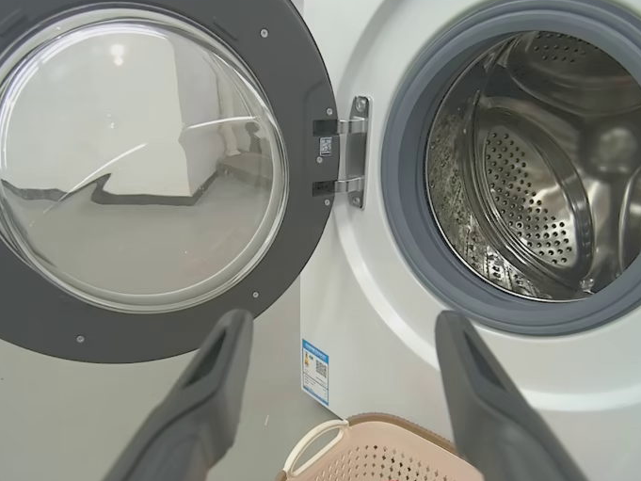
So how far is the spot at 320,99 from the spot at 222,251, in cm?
22 cm
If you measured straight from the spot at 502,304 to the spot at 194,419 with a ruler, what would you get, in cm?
51 cm
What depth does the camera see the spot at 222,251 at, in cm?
56 cm
